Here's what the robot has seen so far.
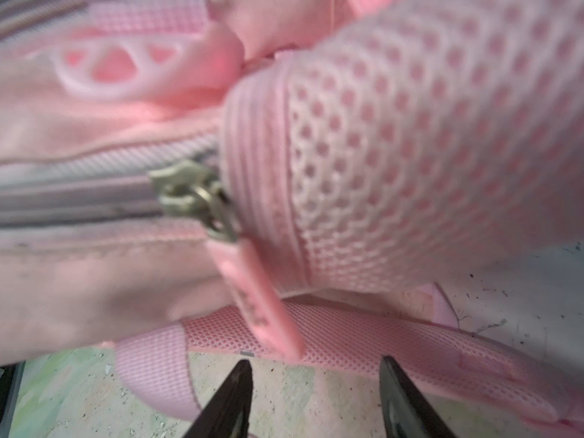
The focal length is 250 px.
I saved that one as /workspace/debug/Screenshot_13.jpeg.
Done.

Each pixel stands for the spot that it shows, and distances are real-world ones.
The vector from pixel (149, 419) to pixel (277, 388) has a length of 14.1 cm.
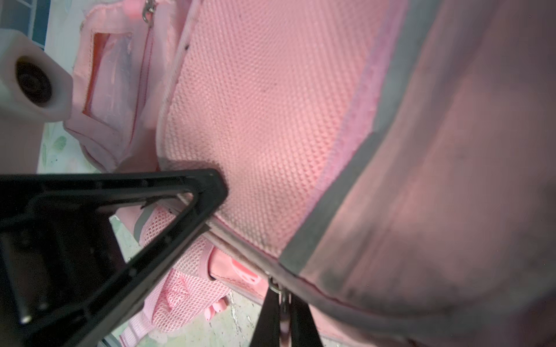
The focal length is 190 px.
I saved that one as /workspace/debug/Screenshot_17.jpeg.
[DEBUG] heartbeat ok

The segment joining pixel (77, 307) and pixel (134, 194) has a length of 3.9 cm.
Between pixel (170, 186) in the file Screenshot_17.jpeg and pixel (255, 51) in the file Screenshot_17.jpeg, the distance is 6.4 cm.
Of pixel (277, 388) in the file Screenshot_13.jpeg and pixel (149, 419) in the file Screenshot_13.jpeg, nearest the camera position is pixel (277, 388) in the file Screenshot_13.jpeg.
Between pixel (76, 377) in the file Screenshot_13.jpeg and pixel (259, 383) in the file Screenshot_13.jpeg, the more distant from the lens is pixel (76, 377) in the file Screenshot_13.jpeg.
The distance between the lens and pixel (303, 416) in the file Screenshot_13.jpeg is 19.2 cm.
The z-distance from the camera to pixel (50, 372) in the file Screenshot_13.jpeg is 37.0 cm.
